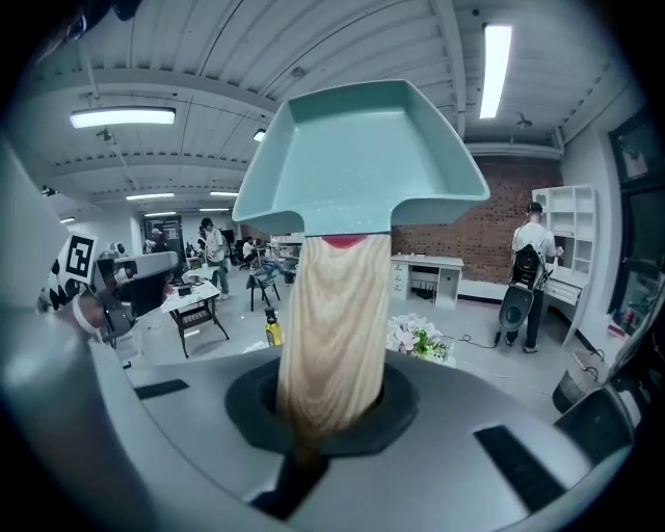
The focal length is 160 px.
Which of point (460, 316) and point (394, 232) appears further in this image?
point (394, 232)

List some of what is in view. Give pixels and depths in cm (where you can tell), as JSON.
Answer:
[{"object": "handle", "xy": [334, 322], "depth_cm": 5.5}, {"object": "pan", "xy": [357, 156]}]

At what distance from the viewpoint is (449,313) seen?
206.0cm

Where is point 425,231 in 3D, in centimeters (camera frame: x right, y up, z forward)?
(182.3, 59.0, 271.6)

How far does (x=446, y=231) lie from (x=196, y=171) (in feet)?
18.414

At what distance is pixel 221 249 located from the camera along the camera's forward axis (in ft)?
9.676

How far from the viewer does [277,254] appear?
4768 millimetres

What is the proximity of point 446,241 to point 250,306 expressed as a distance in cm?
385.1

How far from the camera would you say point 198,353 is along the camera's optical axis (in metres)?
1.412

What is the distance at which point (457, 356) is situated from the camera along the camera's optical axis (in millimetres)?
1214

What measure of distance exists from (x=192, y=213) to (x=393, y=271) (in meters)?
7.460

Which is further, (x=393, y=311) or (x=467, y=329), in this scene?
(x=393, y=311)

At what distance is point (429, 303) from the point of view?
243.8cm

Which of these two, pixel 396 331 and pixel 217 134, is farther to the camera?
pixel 217 134

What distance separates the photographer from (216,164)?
2622 millimetres

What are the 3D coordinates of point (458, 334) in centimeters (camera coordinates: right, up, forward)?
(162.2, -91.1, 155.9)

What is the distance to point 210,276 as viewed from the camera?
2.220 m

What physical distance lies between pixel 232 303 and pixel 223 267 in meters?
0.819
